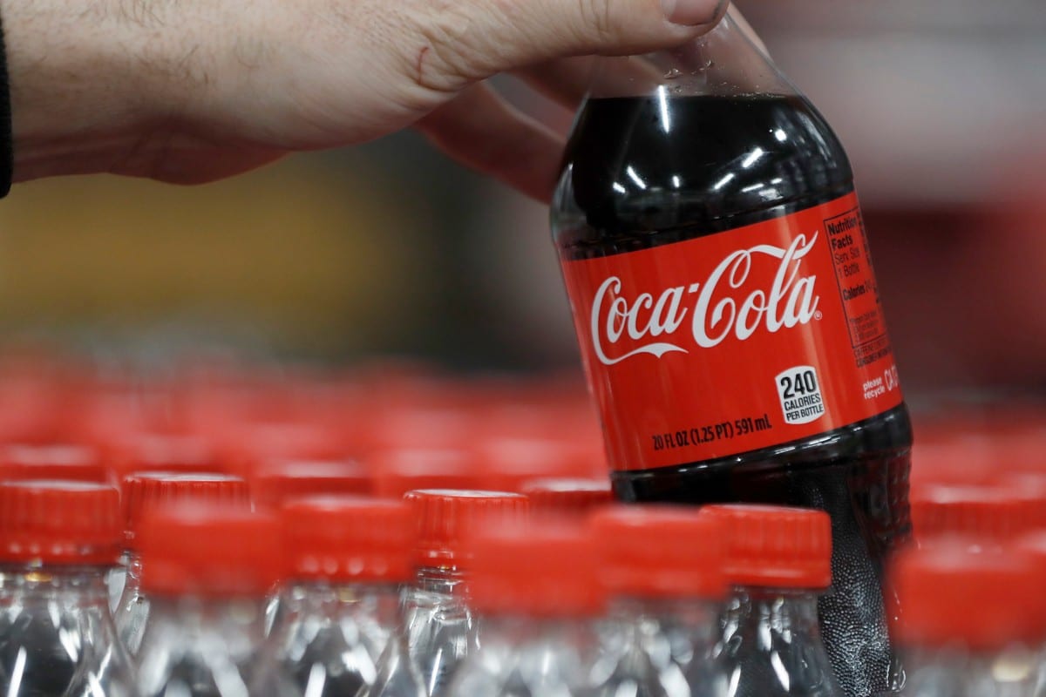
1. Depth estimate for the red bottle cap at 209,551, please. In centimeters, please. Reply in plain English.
The camera's distance to the red bottle cap at 209,551 comes out to 42.3 cm.
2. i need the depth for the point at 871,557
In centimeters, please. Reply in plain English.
The camera's distance to the point at 871,557 comes out to 50.0 cm.
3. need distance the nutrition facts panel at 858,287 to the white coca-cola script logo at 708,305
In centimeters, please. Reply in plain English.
The Euclidean distance from the nutrition facts panel at 858,287 to the white coca-cola script logo at 708,305 measures 3.8 cm.
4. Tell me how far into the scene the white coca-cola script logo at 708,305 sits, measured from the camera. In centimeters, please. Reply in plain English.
Measured from the camera, the white coca-cola script logo at 708,305 is 46.9 cm away.
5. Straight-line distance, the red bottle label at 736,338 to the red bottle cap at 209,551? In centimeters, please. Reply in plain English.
The 3D distance between the red bottle label at 736,338 and the red bottle cap at 209,551 comes to 12.8 cm.
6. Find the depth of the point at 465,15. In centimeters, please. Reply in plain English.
The point at 465,15 sits 50.4 cm from the camera.
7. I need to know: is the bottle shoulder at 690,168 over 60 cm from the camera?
No.
